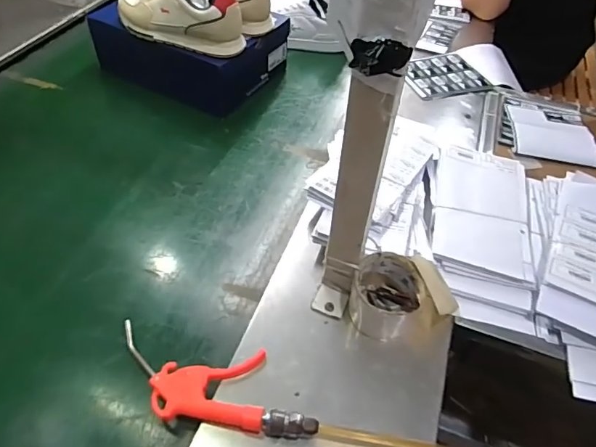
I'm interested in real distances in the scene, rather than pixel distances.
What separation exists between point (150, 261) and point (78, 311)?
108mm

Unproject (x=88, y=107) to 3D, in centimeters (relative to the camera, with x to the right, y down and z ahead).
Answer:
(-42.0, -23.5, 89.9)

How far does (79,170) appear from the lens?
0.775m

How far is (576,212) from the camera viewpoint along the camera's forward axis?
0.686 m

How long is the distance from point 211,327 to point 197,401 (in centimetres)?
10.7

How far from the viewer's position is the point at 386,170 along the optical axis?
2.299ft

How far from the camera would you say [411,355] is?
56.7 centimetres

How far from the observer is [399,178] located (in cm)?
70.3

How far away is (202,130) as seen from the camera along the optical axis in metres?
0.858

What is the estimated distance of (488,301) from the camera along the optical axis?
616 millimetres

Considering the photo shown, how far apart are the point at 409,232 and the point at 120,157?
519 millimetres

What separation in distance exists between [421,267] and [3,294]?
0.537 m

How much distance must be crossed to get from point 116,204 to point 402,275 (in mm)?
444

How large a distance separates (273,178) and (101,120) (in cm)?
37.7

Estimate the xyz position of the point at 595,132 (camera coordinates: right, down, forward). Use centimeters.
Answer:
(54.8, -17.0, 84.2)

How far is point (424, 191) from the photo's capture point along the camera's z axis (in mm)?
707

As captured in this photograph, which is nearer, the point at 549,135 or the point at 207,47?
the point at 207,47

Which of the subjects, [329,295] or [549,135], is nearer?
[329,295]

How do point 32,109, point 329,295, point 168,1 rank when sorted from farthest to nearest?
point 32,109 > point 168,1 > point 329,295

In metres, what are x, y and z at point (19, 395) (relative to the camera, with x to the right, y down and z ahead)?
(-0.319, 0.195, 0.548)

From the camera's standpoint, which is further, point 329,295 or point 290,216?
point 290,216

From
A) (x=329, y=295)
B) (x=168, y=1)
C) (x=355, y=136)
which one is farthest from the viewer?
(x=168, y=1)

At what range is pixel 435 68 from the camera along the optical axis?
3.167 ft
